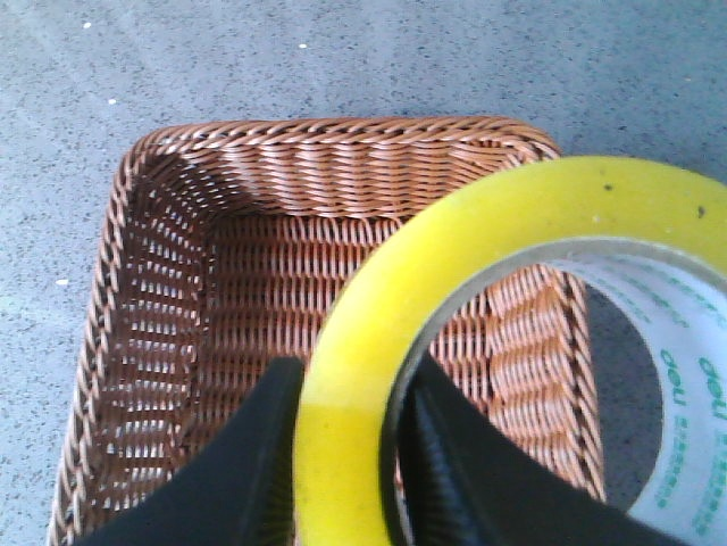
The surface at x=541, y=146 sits 30.0 centimeters from the camera.
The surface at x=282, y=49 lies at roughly 41.7 centimeters from the camera.
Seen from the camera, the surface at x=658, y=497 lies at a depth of 13.3 centimeters.
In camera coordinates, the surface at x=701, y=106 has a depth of 37.5 centimeters.
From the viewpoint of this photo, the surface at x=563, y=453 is 25.5 centimeters away.
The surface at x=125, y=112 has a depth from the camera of 41.0 centimeters.
